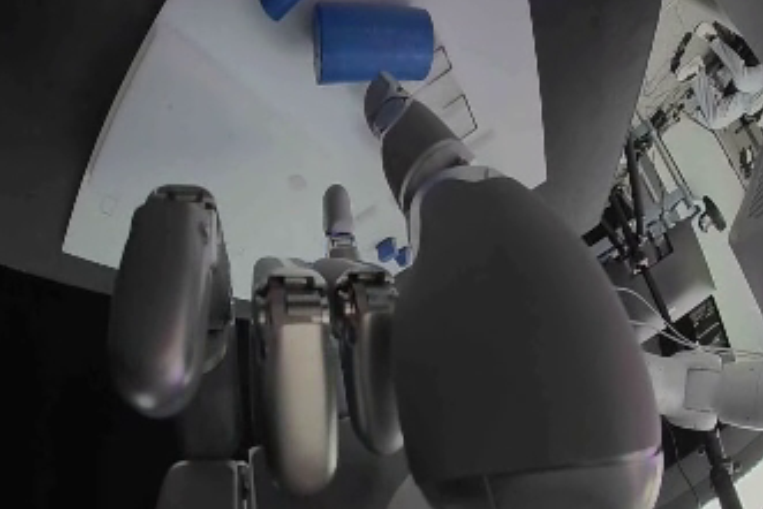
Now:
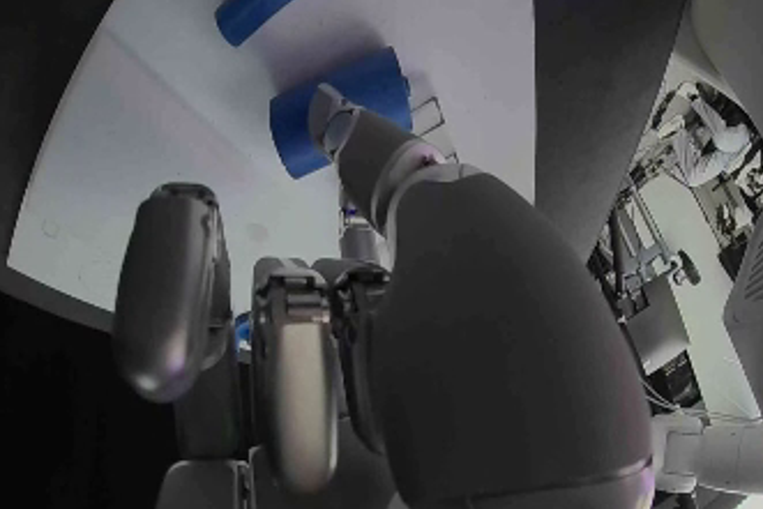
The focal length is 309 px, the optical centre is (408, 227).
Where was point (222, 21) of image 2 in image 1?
[264, 2]
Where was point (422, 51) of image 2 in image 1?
[431, 10]
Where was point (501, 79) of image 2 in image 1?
[502, 27]
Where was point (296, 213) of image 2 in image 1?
[330, 163]
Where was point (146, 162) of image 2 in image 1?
[198, 131]
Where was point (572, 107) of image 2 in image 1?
[573, 47]
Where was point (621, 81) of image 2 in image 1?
[618, 20]
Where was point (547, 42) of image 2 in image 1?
out of view
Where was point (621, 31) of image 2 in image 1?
out of view
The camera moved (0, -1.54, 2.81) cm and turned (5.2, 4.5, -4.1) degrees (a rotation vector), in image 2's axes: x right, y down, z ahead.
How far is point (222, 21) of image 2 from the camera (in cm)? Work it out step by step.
In image 1: (264, 2)
Lens distortion: too large to triangulate
Depth by eye: about 9.2 cm
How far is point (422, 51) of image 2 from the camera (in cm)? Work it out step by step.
In image 1: (431, 10)
Lens distortion: too large to triangulate
Depth by eye: about 14.3 cm
